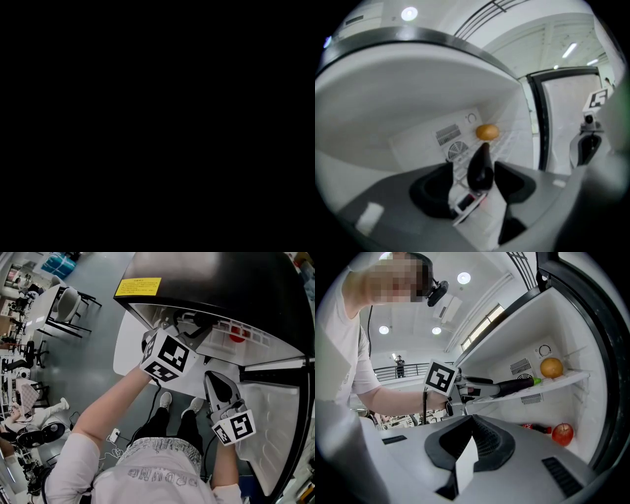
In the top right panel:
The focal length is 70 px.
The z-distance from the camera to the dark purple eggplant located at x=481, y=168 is 3.8 inches.
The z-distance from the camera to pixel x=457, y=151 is 9.4 inches.
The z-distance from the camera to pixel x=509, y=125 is 10.5 inches.
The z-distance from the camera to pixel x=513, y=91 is 8.3 inches.
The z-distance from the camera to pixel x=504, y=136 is 10.0 inches.
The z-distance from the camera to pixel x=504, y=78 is 3.7 inches.
